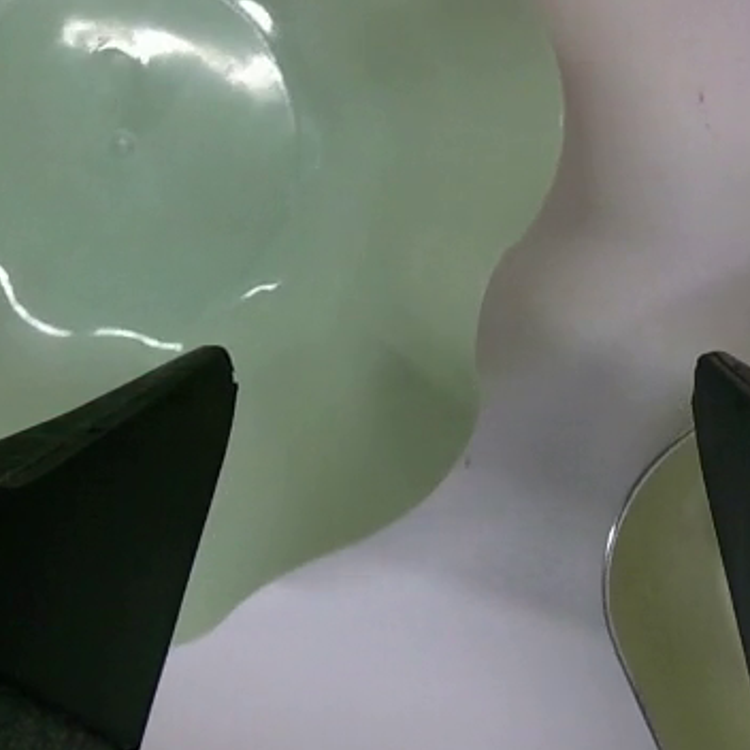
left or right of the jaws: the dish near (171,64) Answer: left
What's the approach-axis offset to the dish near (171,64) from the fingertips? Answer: 0.102 meters
